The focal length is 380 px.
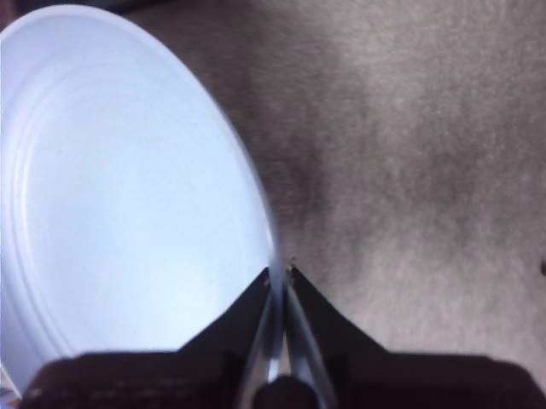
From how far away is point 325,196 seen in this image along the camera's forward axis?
17.3 cm

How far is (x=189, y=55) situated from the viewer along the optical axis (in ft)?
0.663

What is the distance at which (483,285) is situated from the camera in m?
0.147

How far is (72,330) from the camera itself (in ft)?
0.655

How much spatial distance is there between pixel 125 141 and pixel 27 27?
5.6cm

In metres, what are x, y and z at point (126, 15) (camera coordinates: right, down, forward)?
(-0.087, -0.107, 0.219)

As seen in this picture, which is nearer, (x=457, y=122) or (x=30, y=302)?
(x=457, y=122)

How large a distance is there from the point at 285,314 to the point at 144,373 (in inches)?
2.67

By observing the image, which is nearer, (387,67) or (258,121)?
(387,67)

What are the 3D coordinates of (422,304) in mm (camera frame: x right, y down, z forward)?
(58, 41, 157)

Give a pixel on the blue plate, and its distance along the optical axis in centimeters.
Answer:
(112, 196), 17.9 centimeters

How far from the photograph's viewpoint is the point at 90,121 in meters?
0.171

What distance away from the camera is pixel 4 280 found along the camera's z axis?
0.672 ft

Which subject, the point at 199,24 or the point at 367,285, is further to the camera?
the point at 199,24

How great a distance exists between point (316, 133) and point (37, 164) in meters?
0.138

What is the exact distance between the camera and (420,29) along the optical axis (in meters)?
0.150

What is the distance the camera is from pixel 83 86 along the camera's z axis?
0.164 m

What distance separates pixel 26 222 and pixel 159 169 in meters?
0.095
